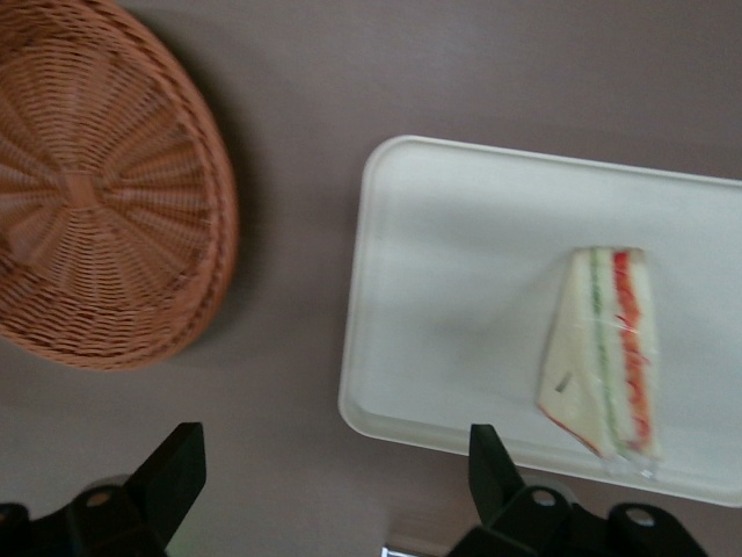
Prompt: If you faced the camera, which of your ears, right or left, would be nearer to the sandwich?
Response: left

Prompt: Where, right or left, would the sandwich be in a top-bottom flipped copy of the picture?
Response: right

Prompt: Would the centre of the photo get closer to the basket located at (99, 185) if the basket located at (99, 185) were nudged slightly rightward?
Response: yes

